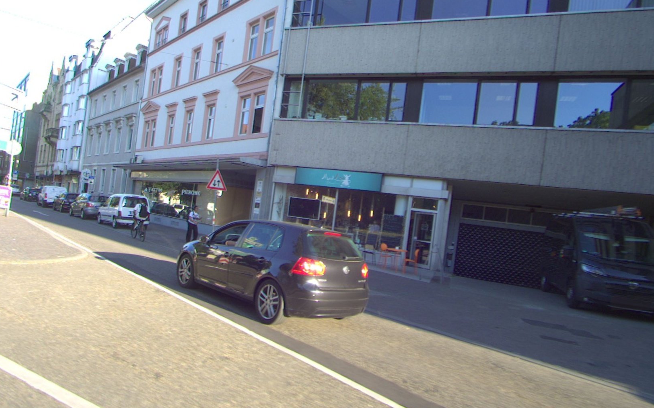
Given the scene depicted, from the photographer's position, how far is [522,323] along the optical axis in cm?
822

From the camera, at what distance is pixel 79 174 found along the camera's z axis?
41689 mm

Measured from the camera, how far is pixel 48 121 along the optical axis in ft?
185

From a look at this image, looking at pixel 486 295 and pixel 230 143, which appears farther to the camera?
pixel 230 143

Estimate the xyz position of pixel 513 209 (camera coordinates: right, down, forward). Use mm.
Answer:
(7932, 261, 17392)

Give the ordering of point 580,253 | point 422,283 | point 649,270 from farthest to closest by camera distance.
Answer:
1. point 422,283
2. point 580,253
3. point 649,270

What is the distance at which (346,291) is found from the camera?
5371 millimetres

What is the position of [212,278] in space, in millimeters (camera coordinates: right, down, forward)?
(-1936, 1210, 6575)

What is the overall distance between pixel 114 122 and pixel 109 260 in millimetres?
30326

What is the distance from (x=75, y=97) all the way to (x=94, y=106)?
781cm

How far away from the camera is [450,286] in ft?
39.9

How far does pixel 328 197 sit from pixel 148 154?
17.9 m

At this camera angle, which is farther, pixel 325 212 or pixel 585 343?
pixel 325 212

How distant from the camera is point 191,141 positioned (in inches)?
954

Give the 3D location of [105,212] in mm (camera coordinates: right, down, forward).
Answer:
(-11985, 454, 20886)

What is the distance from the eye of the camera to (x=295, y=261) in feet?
17.8

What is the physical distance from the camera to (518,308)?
989 centimetres

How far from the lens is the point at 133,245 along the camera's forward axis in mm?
14053

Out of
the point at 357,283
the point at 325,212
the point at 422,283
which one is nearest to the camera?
the point at 357,283

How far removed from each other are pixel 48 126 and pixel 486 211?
64.2 meters

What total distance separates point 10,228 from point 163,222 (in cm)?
1292

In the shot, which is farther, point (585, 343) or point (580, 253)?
point (580, 253)

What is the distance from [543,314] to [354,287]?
19.9ft
